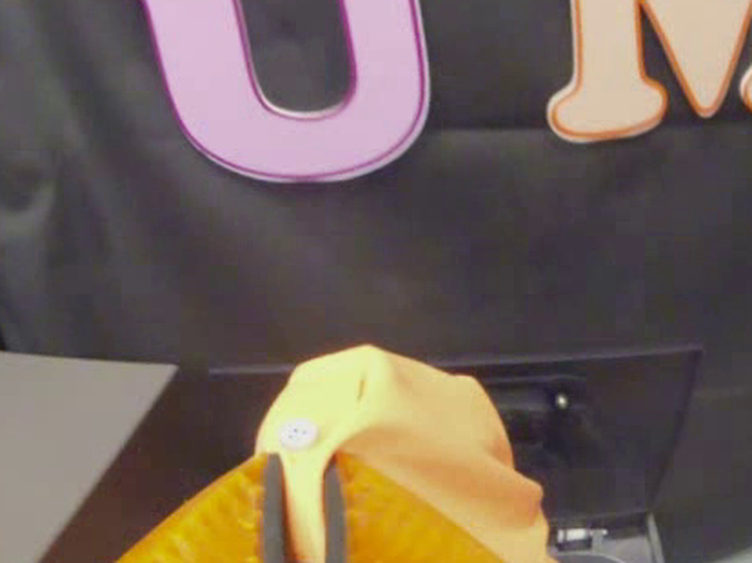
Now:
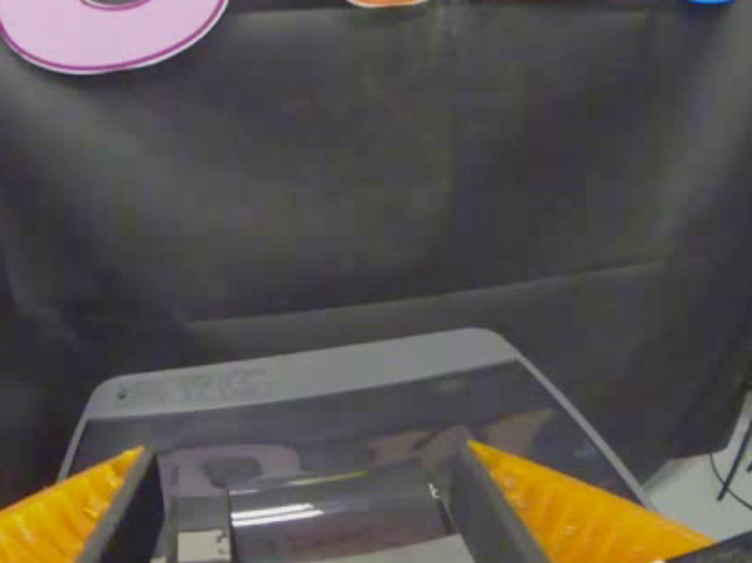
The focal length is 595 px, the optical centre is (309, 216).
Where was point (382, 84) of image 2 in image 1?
[591, 210]
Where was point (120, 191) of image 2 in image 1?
[316, 291]
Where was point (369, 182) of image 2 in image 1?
[566, 302]
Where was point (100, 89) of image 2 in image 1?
[293, 197]
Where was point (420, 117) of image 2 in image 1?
[627, 243]
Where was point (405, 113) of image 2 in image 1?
[612, 239]
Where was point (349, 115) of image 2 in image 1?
[554, 239]
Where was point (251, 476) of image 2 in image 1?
out of view
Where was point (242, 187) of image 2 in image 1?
[438, 299]
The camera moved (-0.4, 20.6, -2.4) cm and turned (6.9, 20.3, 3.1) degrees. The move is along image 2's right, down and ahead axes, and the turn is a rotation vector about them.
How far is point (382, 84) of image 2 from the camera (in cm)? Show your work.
Match in image 1: (591, 210)
Lens distortion: too large to triangulate
Depth by eye: about 59.5 cm
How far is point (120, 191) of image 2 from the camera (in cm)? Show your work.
Match in image 1: (316, 291)
Lens distortion: too large to triangulate
Depth by eye: about 61.8 cm
